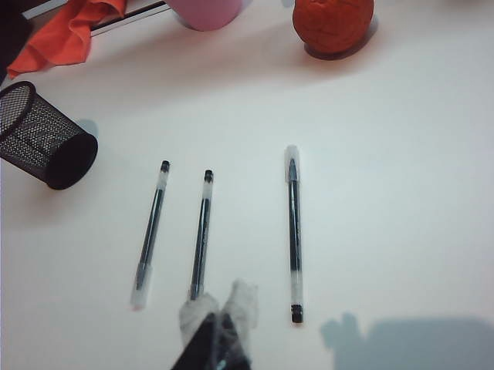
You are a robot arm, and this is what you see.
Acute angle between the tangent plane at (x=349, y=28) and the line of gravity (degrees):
0 deg
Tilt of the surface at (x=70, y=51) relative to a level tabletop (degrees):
5 deg
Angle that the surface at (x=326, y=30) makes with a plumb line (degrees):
5 deg
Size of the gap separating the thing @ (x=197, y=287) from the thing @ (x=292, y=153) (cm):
7.5 centimetres
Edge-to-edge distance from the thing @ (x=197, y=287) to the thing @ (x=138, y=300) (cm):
4.6 centimetres
